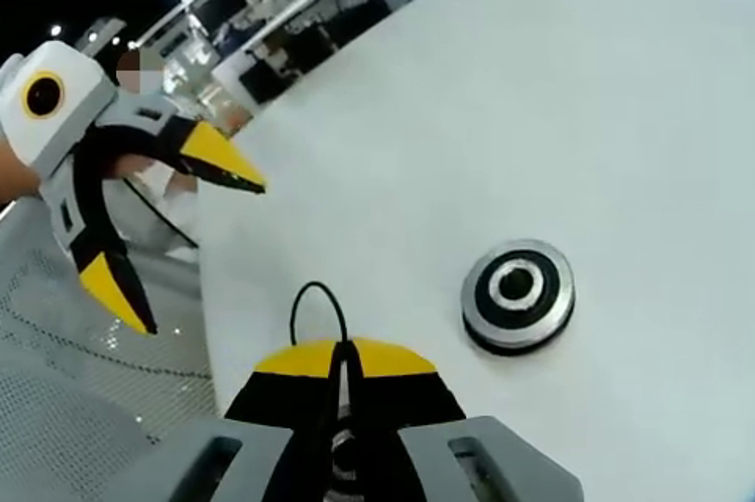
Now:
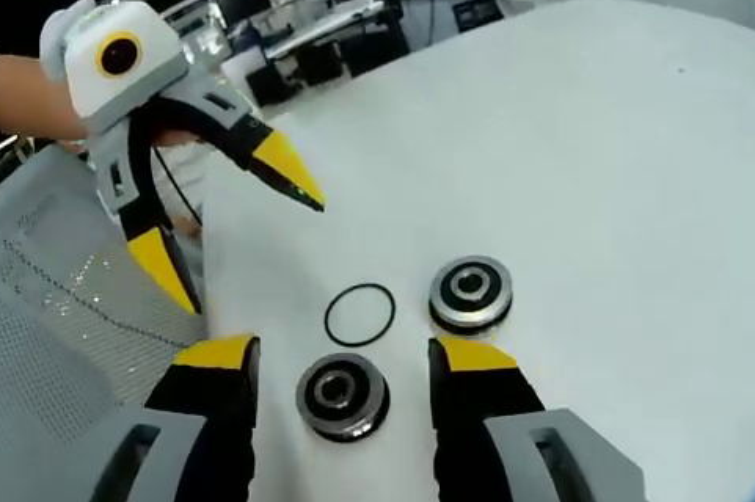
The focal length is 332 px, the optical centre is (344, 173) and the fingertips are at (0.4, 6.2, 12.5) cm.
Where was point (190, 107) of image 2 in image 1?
[126, 127]
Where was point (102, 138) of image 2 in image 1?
[52, 181]
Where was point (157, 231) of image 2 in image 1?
[103, 257]
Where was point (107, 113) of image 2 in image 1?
[49, 155]
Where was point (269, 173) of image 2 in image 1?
[203, 167]
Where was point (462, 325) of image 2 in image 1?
[511, 347]
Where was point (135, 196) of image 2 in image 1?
[82, 228]
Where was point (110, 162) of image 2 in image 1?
[60, 202]
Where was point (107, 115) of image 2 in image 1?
[50, 157]
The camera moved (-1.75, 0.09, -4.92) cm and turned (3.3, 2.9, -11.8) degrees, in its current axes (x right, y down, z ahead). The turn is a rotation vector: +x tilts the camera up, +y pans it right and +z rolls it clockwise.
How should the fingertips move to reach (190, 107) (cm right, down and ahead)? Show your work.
Match in image 1: (126, 127)
Lens distortion: too large to triangulate
Estimated depth ≈ 18.5 cm
Right of the camera ≈ -9.4 cm
Down from the camera ≈ -4.1 cm
From the fingertips = (right, down, depth) − fingertips = (-9.4, -4.1, 18.5) − (0.4, 6.2, 12.5) = (-9.8, -10.3, 6.0) cm
Would the fingertips close on that exact spot? no
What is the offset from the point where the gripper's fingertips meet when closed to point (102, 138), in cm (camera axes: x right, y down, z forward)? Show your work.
Match in image 1: (52, 181)
Lens distortion: too large to triangulate
Estimated depth ≈ 16.9 cm
Right of the camera ≈ -15.3 cm
Down from the camera ≈ -2.2 cm
From the fingertips = (right, down, depth) − fingertips = (-15.3, -2.2, 16.9) − (0.4, 6.2, 12.5) = (-15.7, -8.4, 4.4) cm
Would the fingertips close on that exact spot? no
